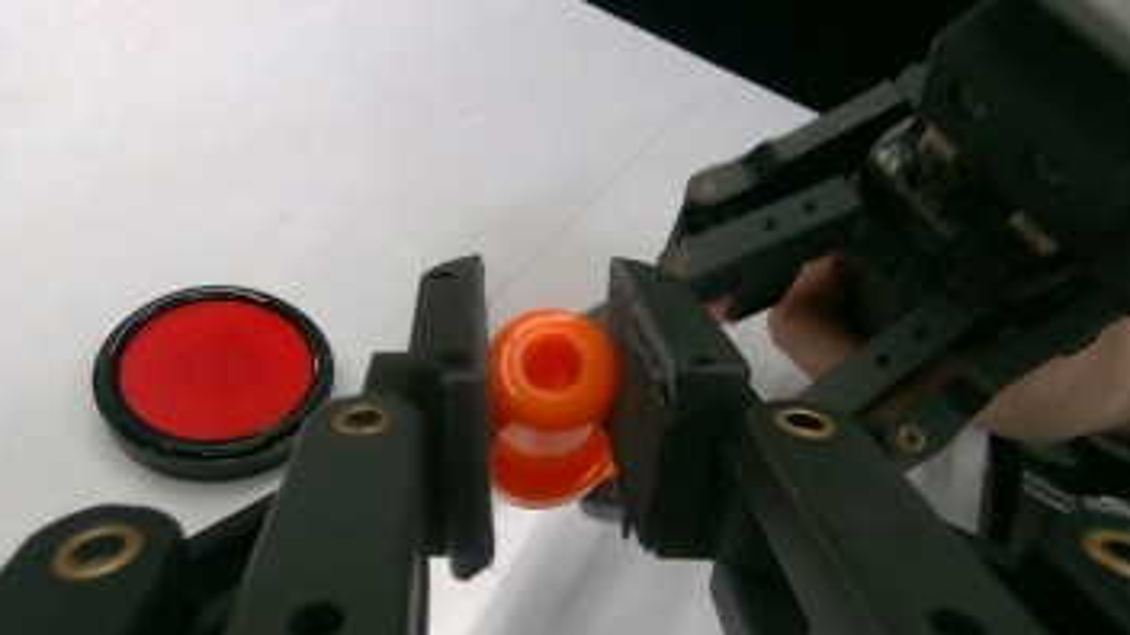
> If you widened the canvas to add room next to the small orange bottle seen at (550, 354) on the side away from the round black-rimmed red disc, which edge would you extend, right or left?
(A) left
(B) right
B
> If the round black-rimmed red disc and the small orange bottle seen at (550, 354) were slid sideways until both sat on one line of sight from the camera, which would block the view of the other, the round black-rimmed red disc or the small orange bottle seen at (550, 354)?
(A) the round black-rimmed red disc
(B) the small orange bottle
B
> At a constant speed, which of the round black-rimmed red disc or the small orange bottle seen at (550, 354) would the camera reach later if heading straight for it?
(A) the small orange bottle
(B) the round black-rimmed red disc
B
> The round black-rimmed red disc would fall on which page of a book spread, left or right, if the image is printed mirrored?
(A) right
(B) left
A
